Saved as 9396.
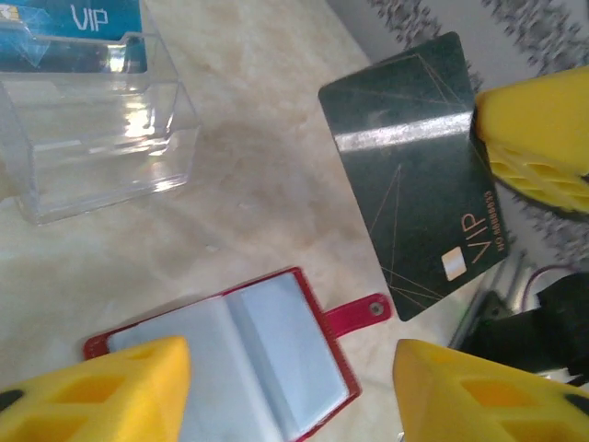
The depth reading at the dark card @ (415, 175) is 12 centimetres.
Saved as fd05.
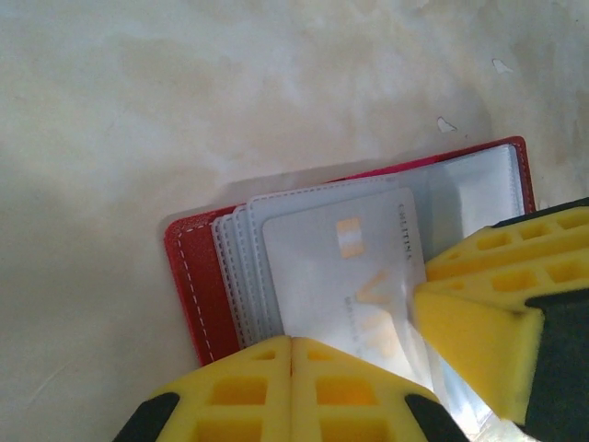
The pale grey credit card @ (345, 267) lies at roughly 10 centimetres from the camera.
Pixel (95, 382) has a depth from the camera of 8 centimetres.
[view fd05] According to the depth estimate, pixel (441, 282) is 11 centimetres from the camera.
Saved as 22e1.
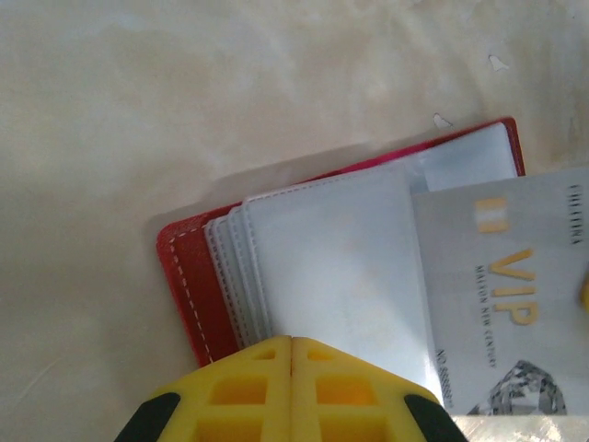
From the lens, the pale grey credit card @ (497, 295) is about 11 centimetres away.
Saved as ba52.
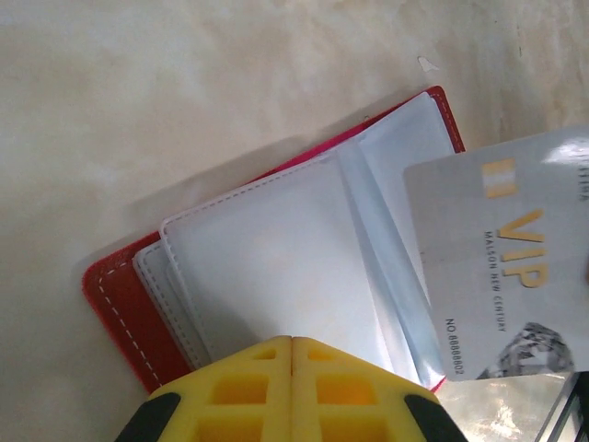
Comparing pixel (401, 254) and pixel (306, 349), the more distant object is pixel (401, 254).
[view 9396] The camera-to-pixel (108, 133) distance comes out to 24 centimetres.
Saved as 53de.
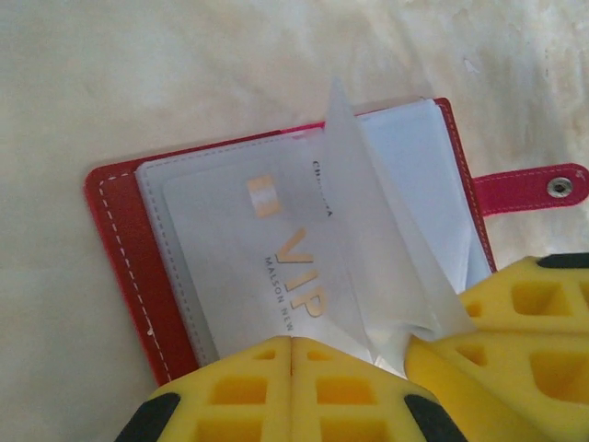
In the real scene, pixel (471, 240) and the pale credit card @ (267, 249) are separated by 10 centimetres, point to point.
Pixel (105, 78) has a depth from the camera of 9 centimetres.
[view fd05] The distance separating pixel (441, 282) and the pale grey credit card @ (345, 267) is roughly 3 centimetres.
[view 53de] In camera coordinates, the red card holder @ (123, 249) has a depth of 9 centimetres.
